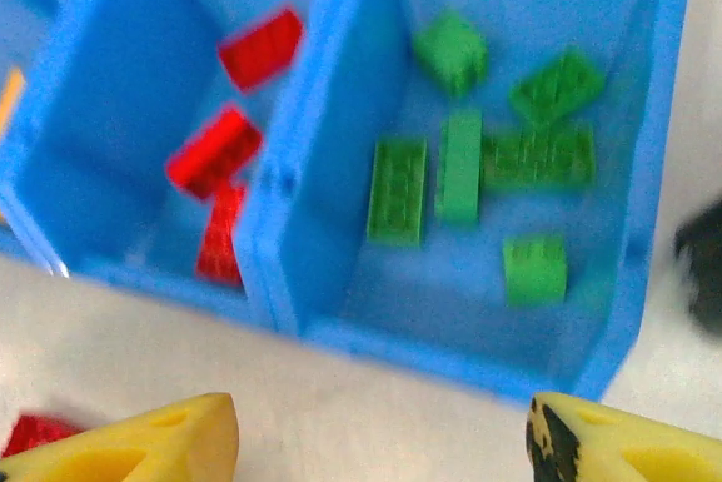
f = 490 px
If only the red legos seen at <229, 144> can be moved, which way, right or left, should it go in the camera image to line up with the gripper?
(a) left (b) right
(b) right
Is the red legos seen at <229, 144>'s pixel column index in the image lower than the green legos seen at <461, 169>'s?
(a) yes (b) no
(a) yes
